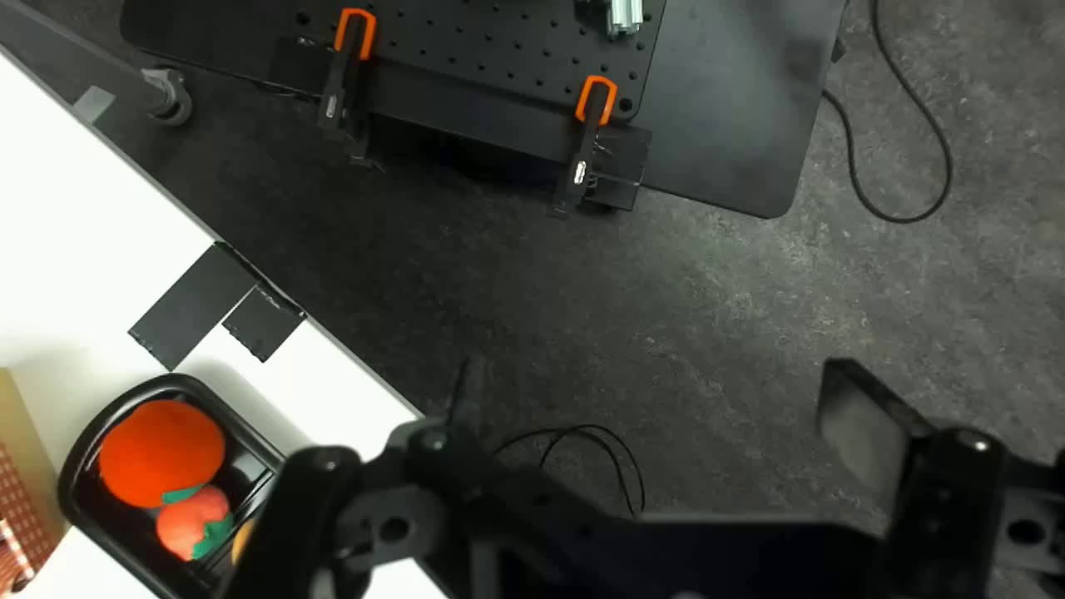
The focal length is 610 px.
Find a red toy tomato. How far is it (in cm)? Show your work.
Pixel: (194, 522)
Edge pixels: (183, 500), (209, 552)
Size in pixels = √((209 − 183)² + (552 − 500)²) = 58 px
Physical size ≈ 4.6 cm
Distance = focal length × physical size / size in pixels = 610 × 4.6 / 58 = 48.4 cm
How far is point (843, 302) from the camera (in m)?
1.350
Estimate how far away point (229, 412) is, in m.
0.495
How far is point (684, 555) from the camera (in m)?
0.082
